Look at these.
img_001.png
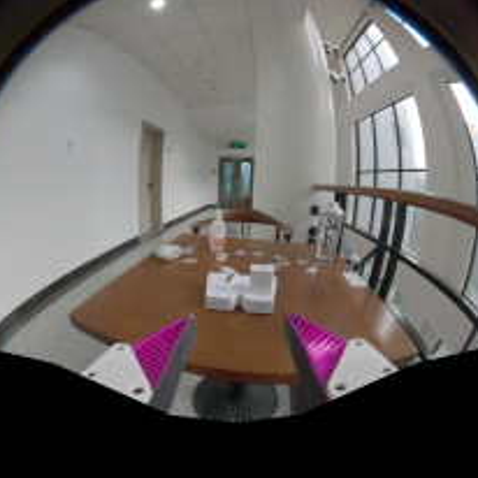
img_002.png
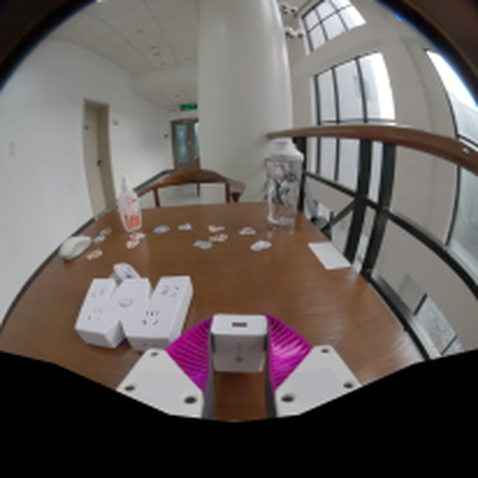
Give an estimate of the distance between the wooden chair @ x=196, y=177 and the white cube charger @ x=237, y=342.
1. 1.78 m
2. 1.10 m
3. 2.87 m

2.

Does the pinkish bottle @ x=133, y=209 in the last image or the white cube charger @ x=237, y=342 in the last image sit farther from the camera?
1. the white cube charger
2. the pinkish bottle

2.

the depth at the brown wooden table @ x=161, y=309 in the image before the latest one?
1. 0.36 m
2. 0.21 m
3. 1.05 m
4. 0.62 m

1.

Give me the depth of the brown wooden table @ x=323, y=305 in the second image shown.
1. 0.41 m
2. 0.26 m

2.

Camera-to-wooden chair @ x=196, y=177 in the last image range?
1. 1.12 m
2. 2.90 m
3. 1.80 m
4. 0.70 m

1.

